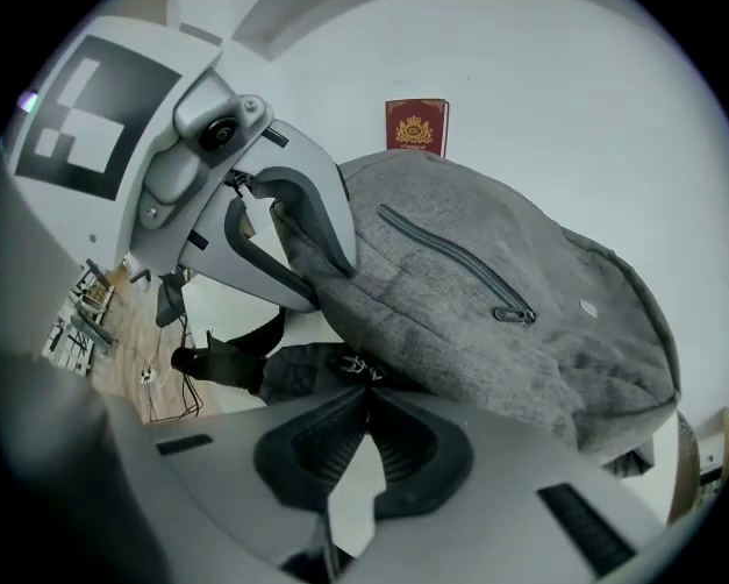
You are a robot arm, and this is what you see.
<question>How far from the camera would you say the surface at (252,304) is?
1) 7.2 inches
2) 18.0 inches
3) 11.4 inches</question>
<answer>1</answer>
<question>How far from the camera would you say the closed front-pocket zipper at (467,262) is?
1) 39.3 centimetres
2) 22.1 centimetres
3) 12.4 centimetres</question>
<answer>3</answer>
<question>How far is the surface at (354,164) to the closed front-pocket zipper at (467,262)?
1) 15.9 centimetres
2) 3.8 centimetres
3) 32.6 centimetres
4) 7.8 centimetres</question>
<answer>1</answer>
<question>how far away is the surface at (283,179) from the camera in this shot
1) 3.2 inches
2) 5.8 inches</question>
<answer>1</answer>
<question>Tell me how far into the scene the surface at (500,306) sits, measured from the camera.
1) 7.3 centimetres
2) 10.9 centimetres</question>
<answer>2</answer>
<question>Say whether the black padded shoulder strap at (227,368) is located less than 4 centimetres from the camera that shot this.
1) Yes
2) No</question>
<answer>2</answer>
